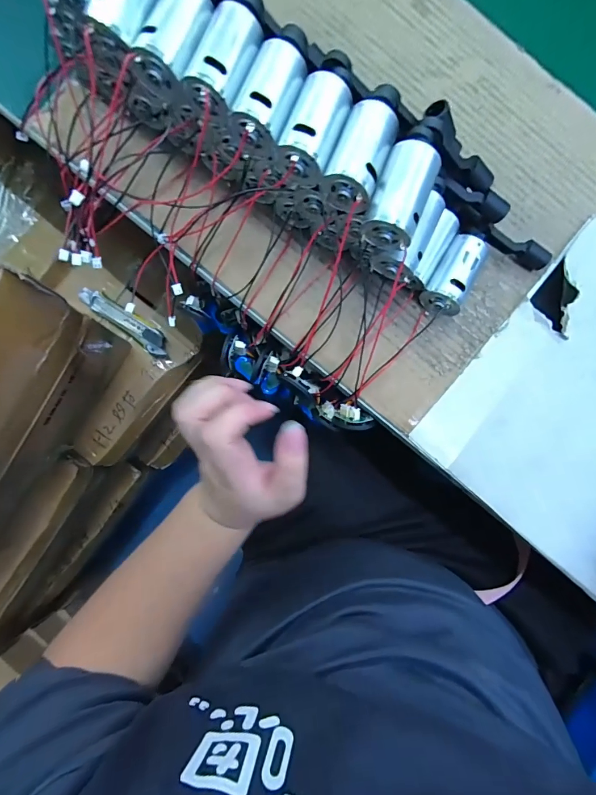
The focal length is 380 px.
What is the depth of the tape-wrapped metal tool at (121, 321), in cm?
56.0
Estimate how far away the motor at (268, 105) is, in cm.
25.0
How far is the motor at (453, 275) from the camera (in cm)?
32.0
